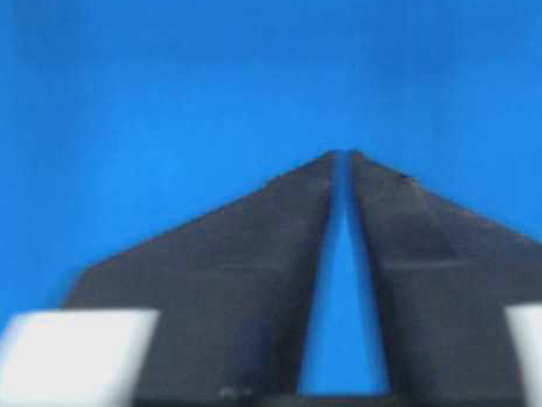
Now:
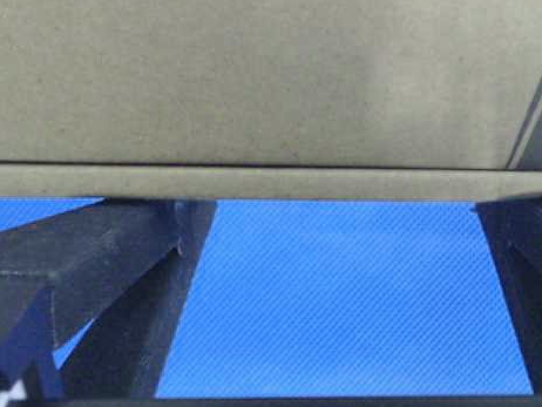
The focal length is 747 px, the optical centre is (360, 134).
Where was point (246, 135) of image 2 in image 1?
out of view
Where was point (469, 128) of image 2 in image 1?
out of view
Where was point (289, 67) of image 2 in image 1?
out of view
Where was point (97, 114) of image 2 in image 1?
out of view
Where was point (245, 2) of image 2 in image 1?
out of view
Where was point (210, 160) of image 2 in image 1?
out of view
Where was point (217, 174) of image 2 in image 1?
out of view
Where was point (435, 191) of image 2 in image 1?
out of view
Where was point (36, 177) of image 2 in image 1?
out of view
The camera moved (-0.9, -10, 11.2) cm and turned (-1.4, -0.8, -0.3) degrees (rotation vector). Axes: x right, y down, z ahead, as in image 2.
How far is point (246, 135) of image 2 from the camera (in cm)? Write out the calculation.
Same point in image 1: out of view, so can't triangulate
Depth by eye: about 11.8 cm
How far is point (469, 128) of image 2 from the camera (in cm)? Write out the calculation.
Same point in image 1: out of view, so can't triangulate
Depth by eye: about 11.9 cm
